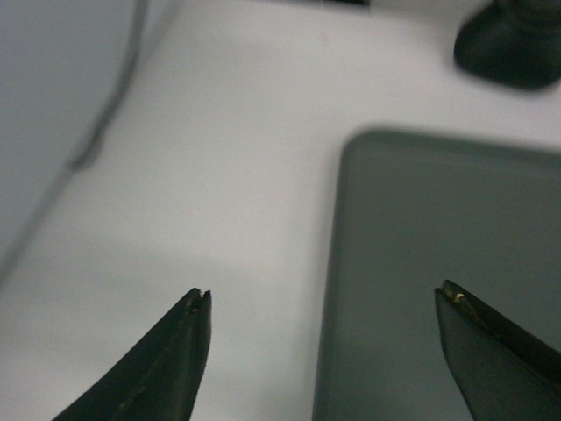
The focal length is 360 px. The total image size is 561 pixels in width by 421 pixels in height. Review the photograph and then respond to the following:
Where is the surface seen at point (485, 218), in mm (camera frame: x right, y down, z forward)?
(128, 1, 231)

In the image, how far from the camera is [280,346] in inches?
7.43

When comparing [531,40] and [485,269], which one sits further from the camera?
[531,40]

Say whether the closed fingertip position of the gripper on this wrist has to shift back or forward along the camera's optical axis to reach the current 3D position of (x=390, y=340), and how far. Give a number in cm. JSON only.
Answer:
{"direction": "forward", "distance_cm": 8.8}

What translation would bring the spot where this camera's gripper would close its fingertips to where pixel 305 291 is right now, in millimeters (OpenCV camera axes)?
(0, 20, 105)

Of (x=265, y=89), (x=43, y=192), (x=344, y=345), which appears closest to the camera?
(x=344, y=345)

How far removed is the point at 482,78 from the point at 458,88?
2.6 cm

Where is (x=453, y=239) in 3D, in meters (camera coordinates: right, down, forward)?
(0.103, 0.014, 0.222)

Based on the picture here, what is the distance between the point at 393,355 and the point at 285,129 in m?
0.176

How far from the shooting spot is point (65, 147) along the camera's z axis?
24.5 cm

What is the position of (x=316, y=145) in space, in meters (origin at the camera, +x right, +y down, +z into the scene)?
(0.019, -0.054, 0.265)

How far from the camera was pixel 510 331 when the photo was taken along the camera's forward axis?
0.257 ft

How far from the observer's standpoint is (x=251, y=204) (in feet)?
0.773

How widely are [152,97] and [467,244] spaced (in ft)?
0.851

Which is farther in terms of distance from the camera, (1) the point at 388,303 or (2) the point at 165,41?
(2) the point at 165,41

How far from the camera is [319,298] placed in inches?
7.98

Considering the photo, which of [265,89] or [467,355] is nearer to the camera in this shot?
[467,355]

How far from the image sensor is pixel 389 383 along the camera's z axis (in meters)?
0.176

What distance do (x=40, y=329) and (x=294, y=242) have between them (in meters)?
0.150

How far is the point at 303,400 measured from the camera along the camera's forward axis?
0.175 metres

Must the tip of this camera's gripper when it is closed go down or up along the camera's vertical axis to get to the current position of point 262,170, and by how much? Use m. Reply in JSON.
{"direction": "up", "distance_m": 0.056}

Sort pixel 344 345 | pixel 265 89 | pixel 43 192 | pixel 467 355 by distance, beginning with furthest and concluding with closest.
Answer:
pixel 265 89 > pixel 43 192 > pixel 344 345 > pixel 467 355

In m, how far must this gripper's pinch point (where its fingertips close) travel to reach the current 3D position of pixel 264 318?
0.104

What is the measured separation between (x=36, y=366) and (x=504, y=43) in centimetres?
39.5

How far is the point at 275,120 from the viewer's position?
277 mm

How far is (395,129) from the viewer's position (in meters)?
0.256

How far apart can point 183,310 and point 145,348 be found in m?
0.014
